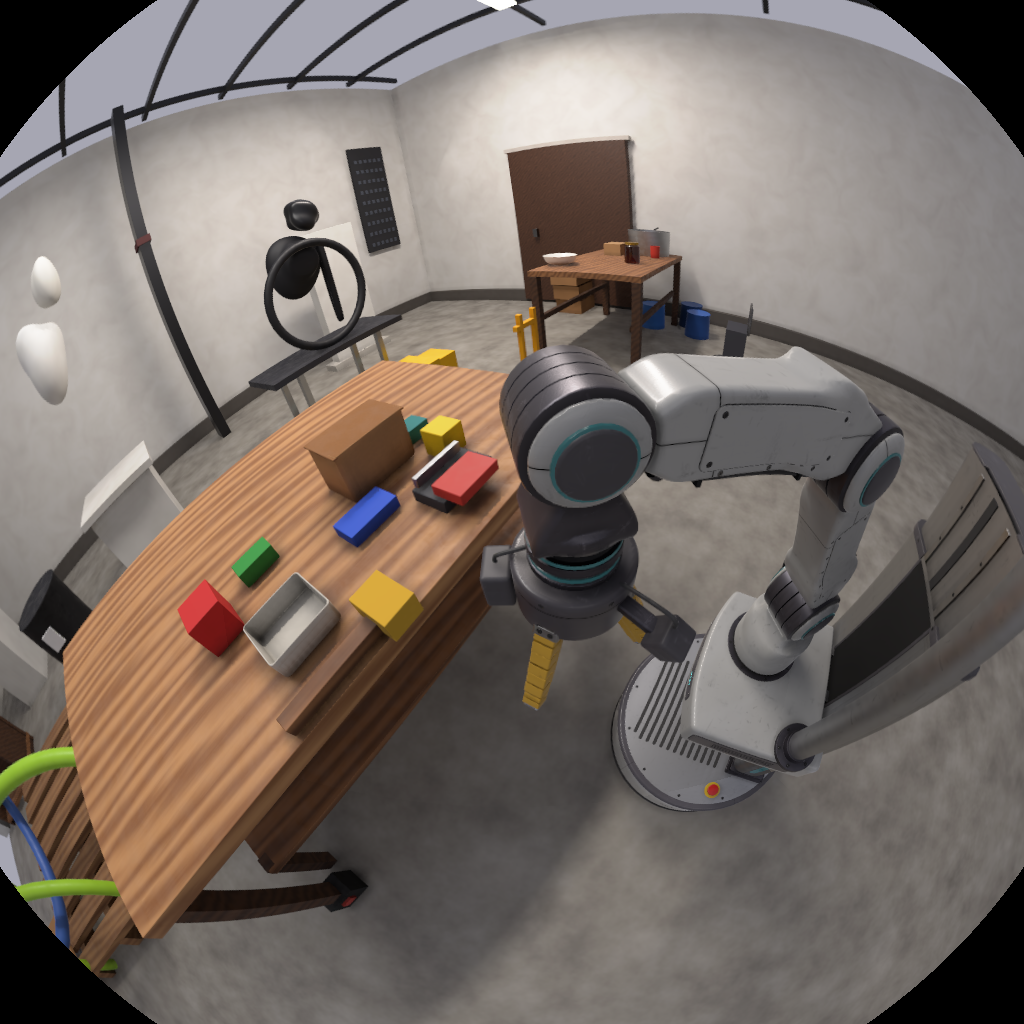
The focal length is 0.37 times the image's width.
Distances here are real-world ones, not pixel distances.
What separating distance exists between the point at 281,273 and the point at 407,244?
3989mm

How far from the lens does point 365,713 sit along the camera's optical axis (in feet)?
2.91

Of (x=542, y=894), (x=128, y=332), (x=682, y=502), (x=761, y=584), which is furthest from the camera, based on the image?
(x=128, y=332)

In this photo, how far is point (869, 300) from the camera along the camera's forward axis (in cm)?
234.0

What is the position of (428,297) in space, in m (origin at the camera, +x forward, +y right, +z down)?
(5.788, -1.476, -3.792)

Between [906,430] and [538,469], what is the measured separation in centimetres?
417.2

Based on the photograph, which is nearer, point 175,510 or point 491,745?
point 491,745

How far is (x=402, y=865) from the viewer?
2.665ft

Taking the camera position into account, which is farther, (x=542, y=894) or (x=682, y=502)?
(x=682, y=502)

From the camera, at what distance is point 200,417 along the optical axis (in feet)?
11.10

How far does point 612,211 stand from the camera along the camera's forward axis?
338.8cm

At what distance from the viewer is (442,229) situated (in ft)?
15.71

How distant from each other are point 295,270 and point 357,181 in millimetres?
3494

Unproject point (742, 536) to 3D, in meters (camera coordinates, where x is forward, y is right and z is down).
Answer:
(1.599, 1.128, 0.120)

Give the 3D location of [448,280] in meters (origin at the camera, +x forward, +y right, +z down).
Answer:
(5.480, -1.077, -3.926)

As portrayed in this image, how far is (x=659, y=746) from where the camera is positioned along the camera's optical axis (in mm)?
844

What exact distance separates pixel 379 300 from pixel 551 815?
6.37 m

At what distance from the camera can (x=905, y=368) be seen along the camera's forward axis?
245.2cm

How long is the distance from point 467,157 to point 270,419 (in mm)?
4561

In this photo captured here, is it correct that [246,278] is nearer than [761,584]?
No

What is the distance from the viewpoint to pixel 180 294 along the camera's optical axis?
8.377ft

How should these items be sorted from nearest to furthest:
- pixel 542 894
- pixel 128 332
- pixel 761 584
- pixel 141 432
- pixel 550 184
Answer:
1. pixel 542 894
2. pixel 761 584
3. pixel 128 332
4. pixel 141 432
5. pixel 550 184

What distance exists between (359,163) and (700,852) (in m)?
7.30
